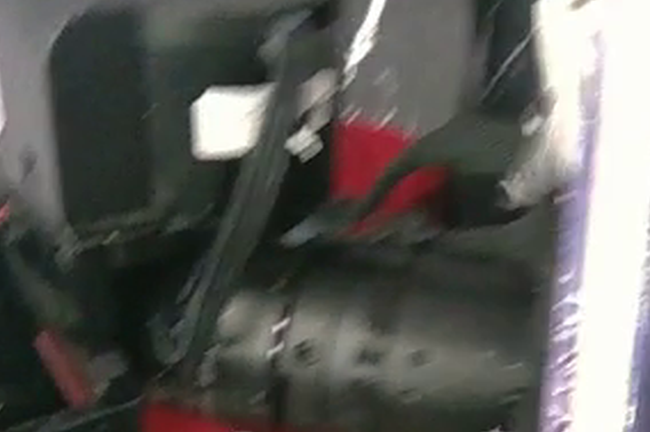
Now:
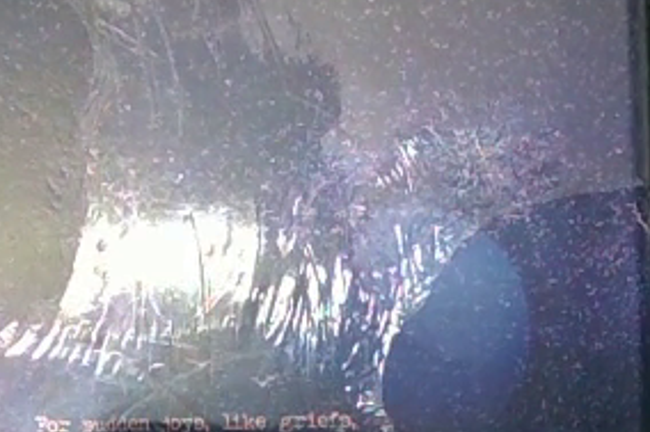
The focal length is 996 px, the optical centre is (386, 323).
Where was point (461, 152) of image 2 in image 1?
out of view
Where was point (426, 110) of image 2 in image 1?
out of view
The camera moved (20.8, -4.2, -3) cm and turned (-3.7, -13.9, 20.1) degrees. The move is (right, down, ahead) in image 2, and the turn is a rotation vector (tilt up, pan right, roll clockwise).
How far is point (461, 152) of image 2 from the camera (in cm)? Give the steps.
Same point in image 1: out of view, so can't triangulate
Depth ≈ 14.1 cm
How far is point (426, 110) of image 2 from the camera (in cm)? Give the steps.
Same point in image 1: out of view, so can't triangulate
Depth ≈ 14.2 cm
